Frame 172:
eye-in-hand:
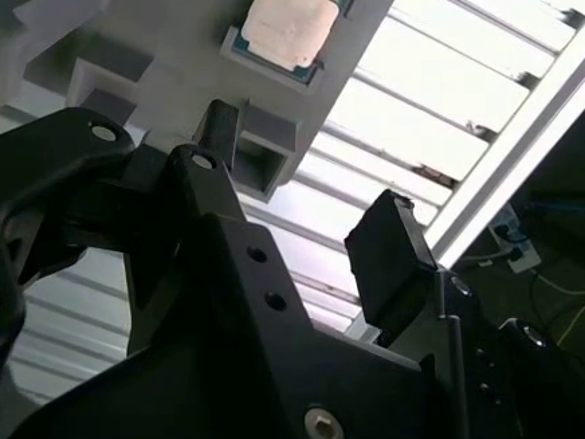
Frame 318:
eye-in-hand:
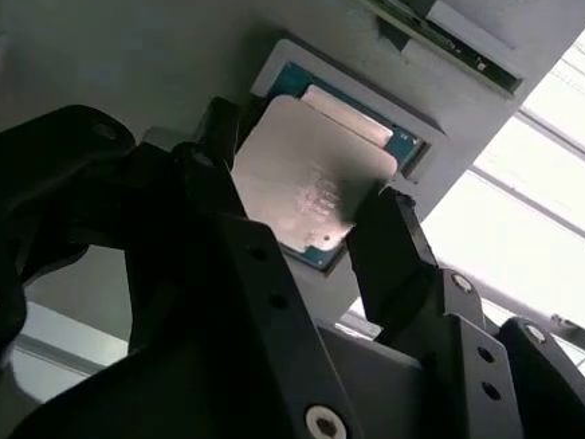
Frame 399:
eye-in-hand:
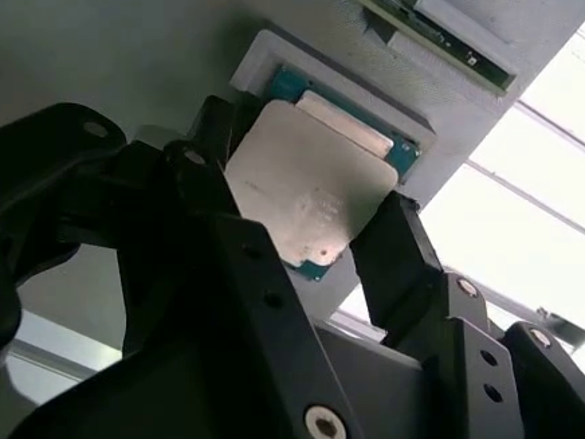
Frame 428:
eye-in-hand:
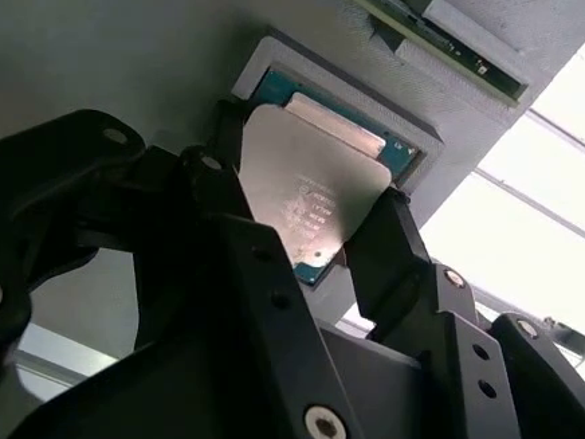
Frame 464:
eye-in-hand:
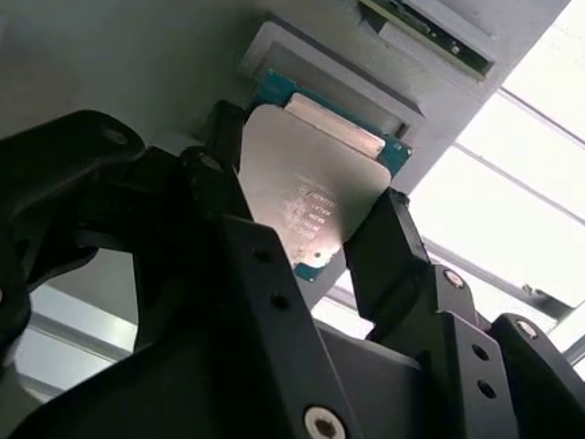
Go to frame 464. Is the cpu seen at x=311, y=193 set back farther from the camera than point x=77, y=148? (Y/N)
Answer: Y
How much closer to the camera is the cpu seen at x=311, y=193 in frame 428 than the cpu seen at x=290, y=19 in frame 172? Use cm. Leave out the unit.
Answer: 13.6
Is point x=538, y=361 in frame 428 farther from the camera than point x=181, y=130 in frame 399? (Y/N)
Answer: N
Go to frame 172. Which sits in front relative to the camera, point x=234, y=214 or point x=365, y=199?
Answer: point x=234, y=214
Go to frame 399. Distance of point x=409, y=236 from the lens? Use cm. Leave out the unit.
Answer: 13.4
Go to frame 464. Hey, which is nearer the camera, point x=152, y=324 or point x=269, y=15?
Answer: point x=152, y=324
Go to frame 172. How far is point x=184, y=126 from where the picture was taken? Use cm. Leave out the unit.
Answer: 32.9
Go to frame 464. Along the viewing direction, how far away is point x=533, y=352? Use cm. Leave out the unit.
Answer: 10.7
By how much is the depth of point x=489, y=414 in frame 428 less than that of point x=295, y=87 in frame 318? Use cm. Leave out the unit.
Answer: 6.6
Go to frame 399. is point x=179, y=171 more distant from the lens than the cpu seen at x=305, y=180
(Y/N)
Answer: N
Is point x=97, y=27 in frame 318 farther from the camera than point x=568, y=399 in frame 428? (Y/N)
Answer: Y
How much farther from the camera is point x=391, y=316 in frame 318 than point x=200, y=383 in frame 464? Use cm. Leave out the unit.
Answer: 5.9
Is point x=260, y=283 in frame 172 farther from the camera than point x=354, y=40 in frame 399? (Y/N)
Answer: N
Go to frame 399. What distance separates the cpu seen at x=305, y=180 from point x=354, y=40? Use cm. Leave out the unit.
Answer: 4.1
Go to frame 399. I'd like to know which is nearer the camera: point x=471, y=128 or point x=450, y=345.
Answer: point x=450, y=345
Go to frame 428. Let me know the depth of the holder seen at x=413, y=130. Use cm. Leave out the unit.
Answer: 14.4
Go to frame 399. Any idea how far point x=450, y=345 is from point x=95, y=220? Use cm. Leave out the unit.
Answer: 7.3
